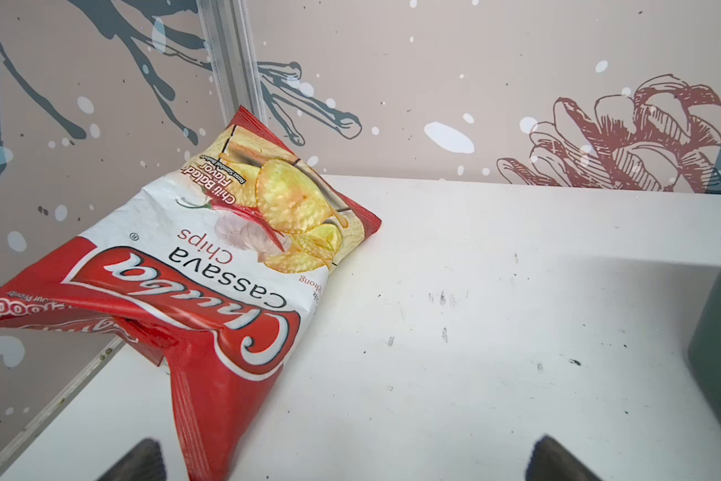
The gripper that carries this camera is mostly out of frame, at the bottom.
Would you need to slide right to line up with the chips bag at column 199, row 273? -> No
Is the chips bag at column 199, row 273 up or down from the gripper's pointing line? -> Down
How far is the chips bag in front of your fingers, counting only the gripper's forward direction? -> 15 centimetres
